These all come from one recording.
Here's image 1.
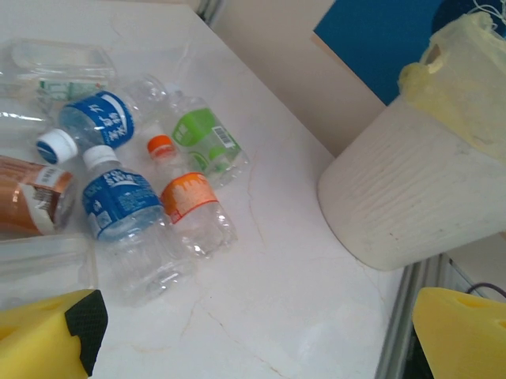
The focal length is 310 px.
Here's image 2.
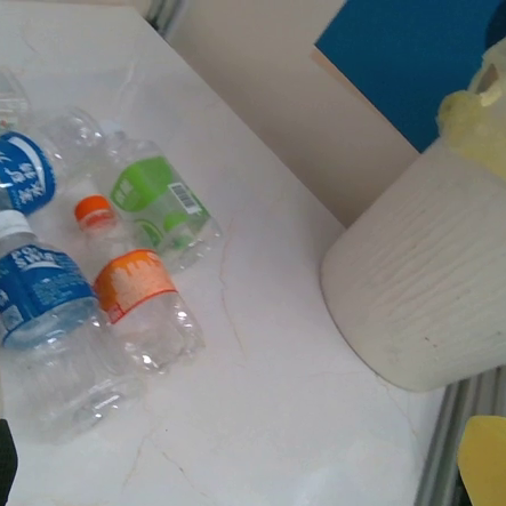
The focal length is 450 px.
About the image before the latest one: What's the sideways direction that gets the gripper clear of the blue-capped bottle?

right

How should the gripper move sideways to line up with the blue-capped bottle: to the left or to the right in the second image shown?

left

